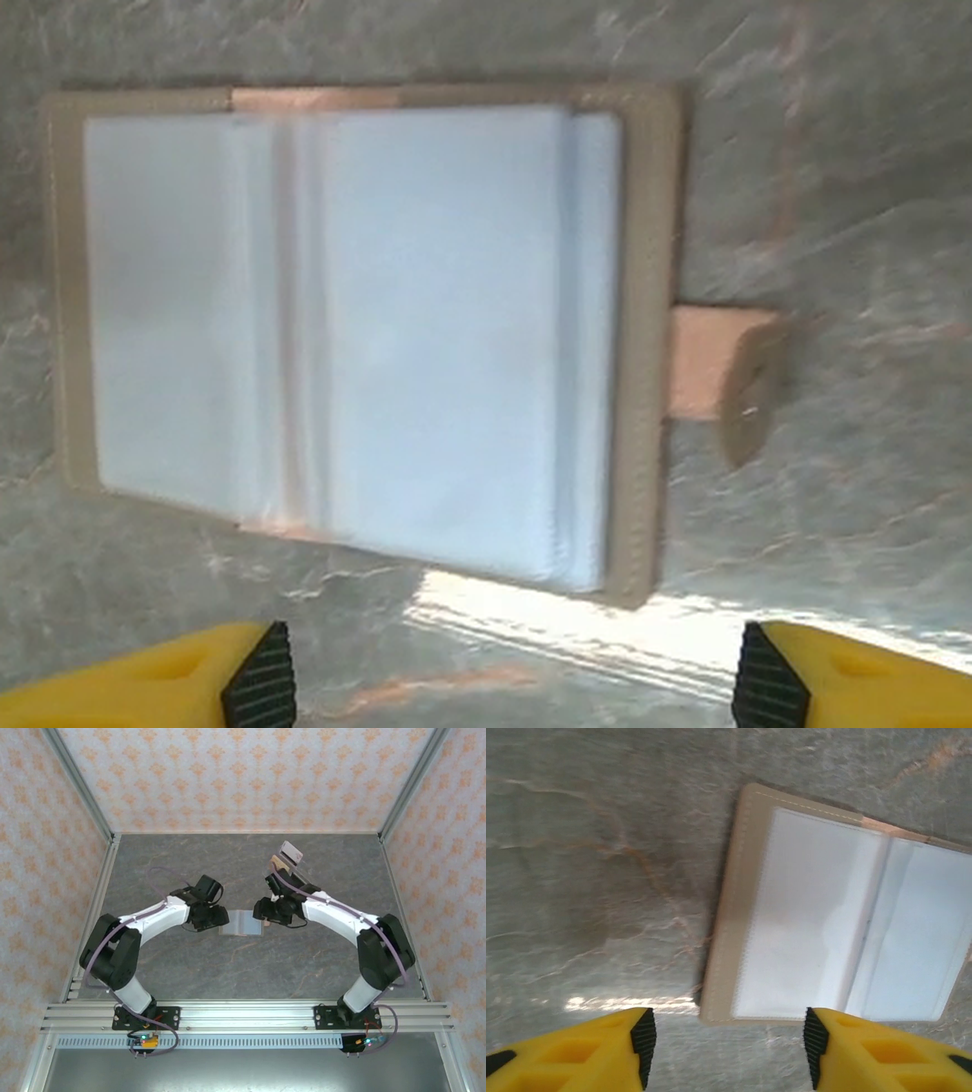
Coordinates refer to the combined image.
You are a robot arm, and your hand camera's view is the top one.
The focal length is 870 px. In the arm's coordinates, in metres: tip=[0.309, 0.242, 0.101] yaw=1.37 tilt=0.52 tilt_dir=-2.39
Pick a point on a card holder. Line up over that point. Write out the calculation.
Card holder: at (368, 342)
Going straight down, the gripper lands at: (701, 449)
Gap right in the image ≈ -0.069 m
Gap up in the image ≈ 0.019 m
Image right, in the arm's axes = (cos(yaw), sin(yaw)) = (cos(1.37), sin(1.37)) = (0.199, 0.980)
Image up, in the arm's axes = (-sin(yaw), cos(yaw)) = (-0.980, 0.199)
Move = gap right * image right + gap up * image up = -0.069 * (0.199, 0.980) + 0.019 * (-0.980, 0.199) = (-0.032, -0.064) m
Goal = tip + move = (0.309, 0.242) + (-0.032, -0.064) = (0.277, 0.178) m
Length of the move = sqrt((-0.032)^2 + (-0.064)^2) = 0.072 m
Lined up already (within 0.02 m)? 0.072 >= 0.02, so no
